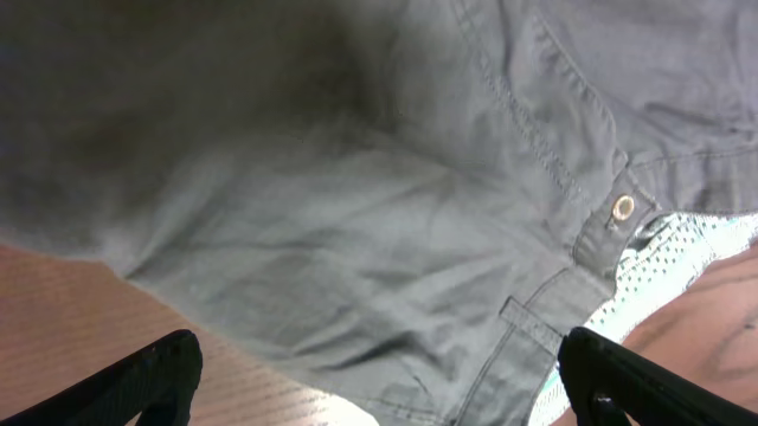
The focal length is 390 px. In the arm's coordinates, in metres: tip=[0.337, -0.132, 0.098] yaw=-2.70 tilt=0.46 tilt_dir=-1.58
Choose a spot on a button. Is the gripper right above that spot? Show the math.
Button: pixel (624, 202)
Where the gripper would land: (336, 269)
Error right in the picture ≈ 0.172 m
Error up in the picture ≈ 0.036 m
Picture right, in the arm's axes = (cos(yaw), sin(yaw)) = (cos(-2.70), sin(-2.70)) = (-0.904, -0.427)
Picture up, in the arm's axes = (-sin(yaw), cos(yaw)) = (0.427, -0.904)
Move = error right × picture right + error up × picture up = 0.172 × (-0.904, -0.427) + 0.036 × (0.427, -0.904) = (-0.140, -0.106) m
Goal = tip + move = (0.337, -0.132) + (-0.140, -0.106) = (0.197, -0.238) m
Length of the move = √((-0.140)² + (-0.106)²) = 0.176 m
Lined up (within 0.02 m)? 0.176 ≥ 0.02, so no
